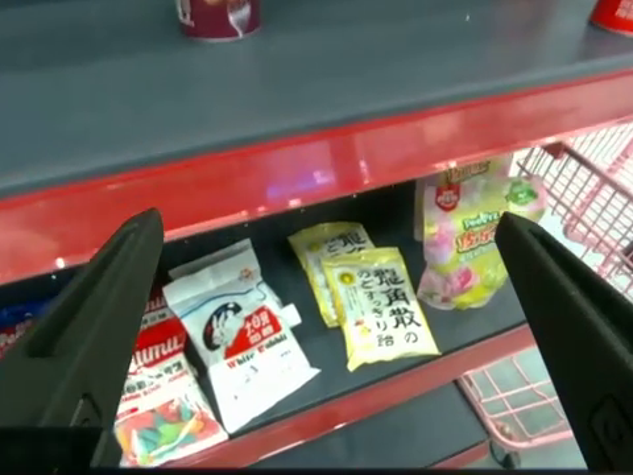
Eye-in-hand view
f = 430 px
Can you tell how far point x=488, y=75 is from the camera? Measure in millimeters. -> 295 mm
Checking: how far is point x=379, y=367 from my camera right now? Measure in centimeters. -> 59.3 cm
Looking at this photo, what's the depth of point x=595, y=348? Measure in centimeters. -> 8.9 cm
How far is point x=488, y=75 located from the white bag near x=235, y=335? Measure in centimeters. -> 42.7 cm
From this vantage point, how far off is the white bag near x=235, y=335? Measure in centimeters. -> 56.9 cm
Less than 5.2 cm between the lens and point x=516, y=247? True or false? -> False
